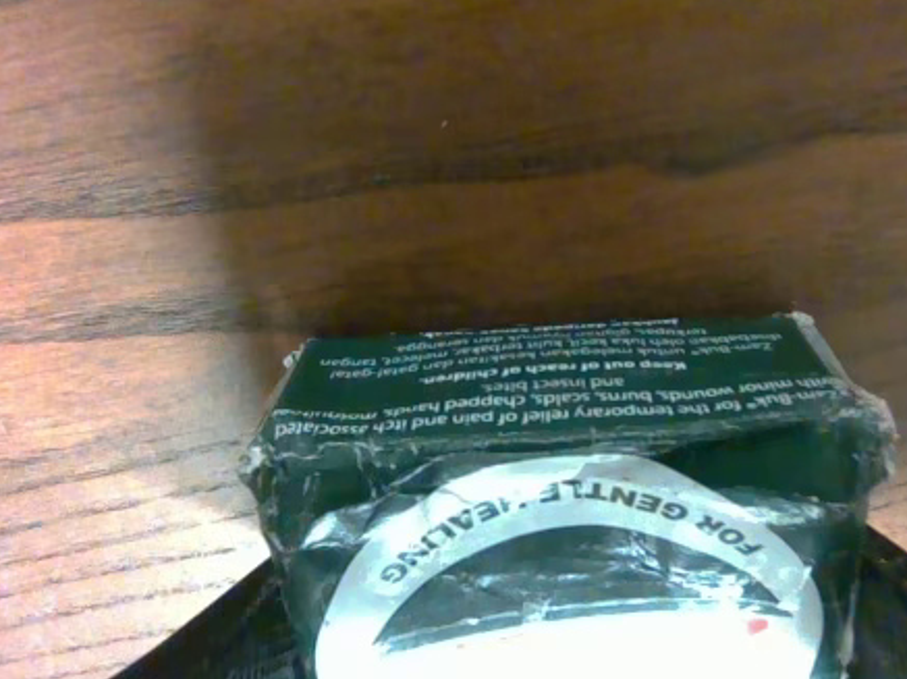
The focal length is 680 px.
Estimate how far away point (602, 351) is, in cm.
7.6
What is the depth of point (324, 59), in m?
0.07
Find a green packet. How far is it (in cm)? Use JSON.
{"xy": [563, 495], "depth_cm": 6.4}
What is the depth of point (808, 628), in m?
0.07
